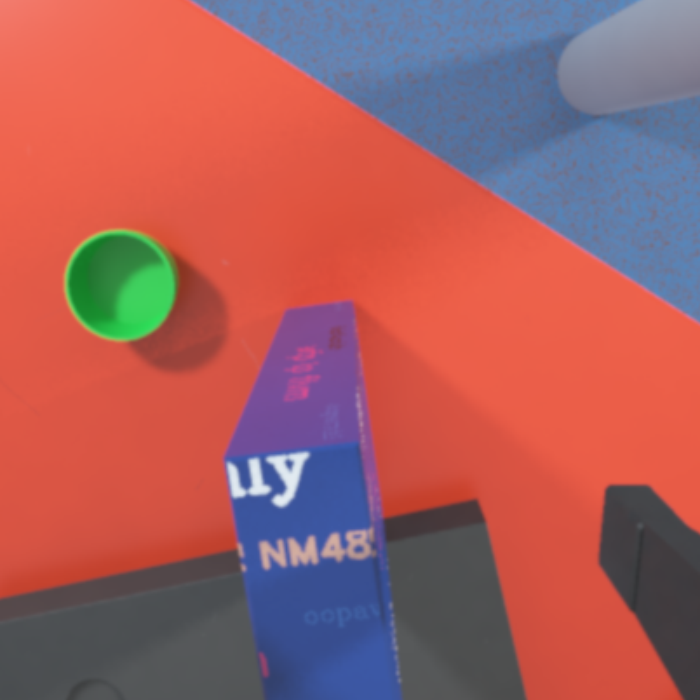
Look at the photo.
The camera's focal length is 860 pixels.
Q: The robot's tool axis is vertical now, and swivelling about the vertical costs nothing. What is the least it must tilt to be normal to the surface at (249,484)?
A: 0 deg
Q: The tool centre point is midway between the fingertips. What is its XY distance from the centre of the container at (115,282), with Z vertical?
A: 7.7 centimeters
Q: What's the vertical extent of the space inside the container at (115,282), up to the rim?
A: 1.8 centimeters
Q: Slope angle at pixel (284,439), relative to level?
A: 90 deg
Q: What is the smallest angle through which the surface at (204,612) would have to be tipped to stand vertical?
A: 90 deg
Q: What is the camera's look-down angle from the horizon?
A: 78 deg
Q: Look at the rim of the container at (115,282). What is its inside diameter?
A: 3.9 centimeters
